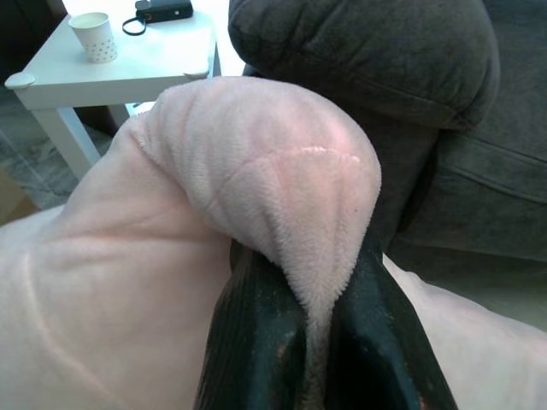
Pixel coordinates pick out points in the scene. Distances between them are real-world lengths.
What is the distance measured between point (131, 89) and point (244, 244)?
633 millimetres

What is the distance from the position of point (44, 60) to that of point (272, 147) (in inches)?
30.14

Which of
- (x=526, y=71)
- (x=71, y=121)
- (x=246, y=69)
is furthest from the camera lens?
(x=71, y=121)

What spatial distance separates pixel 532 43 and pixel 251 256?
1.728 ft

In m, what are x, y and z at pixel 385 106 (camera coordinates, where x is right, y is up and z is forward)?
(0.097, 0.087, 0.311)

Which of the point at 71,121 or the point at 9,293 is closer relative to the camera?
the point at 9,293

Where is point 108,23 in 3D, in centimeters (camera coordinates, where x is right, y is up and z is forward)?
(-30.2, 32.2, 61.9)

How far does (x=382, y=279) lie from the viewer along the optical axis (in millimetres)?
61

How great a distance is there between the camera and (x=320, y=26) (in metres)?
0.27

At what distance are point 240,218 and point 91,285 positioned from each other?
0.07 m

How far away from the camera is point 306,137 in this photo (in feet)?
0.21

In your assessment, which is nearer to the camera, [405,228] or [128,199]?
[128,199]

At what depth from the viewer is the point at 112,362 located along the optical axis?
0.11 metres

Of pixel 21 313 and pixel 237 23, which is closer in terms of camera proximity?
pixel 21 313

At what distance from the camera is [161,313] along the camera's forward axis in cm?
11.0

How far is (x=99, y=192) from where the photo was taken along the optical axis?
109 millimetres

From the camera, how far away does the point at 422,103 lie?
30.5 centimetres

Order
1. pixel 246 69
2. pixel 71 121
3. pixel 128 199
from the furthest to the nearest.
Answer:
pixel 71 121 → pixel 246 69 → pixel 128 199

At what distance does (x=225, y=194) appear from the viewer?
66 millimetres

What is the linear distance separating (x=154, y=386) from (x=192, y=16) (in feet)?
2.69

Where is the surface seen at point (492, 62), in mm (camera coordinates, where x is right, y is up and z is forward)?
(186, 122, 300)

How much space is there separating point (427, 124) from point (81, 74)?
57.8 cm

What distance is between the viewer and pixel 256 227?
6.2 cm
